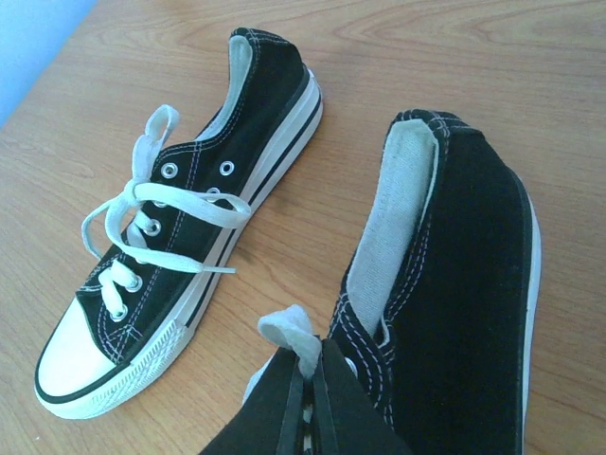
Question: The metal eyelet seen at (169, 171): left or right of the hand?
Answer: left

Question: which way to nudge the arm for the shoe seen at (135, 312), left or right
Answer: left

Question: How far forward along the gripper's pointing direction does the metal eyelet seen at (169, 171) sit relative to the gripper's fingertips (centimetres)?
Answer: 13.8

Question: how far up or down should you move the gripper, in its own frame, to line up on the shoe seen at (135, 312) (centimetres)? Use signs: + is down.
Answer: +5.7

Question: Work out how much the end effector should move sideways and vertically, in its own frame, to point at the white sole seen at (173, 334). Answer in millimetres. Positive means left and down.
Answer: +75, +72

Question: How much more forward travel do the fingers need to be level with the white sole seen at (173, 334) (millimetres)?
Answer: 87

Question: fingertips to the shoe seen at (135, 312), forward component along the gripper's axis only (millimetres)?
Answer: 87

